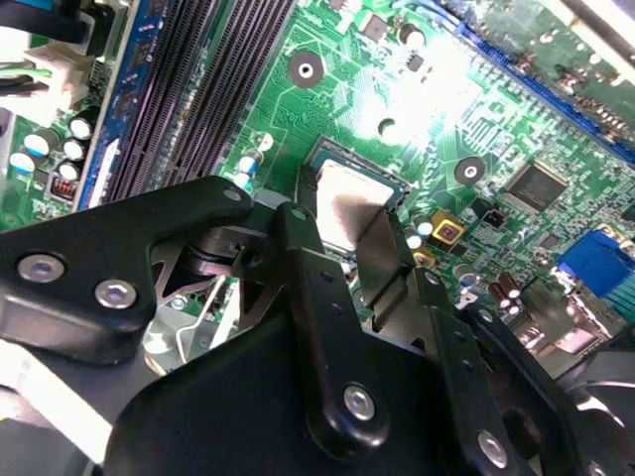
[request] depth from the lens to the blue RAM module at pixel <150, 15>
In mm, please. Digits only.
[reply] 104
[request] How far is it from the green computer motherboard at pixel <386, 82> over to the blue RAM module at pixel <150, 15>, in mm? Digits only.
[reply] 76
